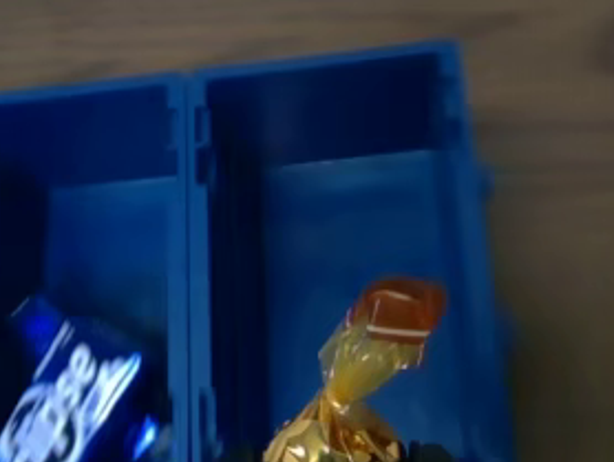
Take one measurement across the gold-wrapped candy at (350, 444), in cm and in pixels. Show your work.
True size ~ 1.6 cm
Endpoints: (276, 433), (403, 453)
Size in pixels = sqrt((403 - 276)**2 + (453 - 433)**2) = 129 px
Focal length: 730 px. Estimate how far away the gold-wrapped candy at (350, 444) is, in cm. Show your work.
Depth = focal length * true size / size in pixels = 730 * 1.6 / 129 = 9.1 cm
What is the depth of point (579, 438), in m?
0.294
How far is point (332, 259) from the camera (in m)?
0.322
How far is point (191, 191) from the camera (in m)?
0.253
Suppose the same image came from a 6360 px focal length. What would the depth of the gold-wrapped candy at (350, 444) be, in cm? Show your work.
Depth = focal length * true size / size in pixels = 6360 * 1.6 / 129 = 78.9 cm
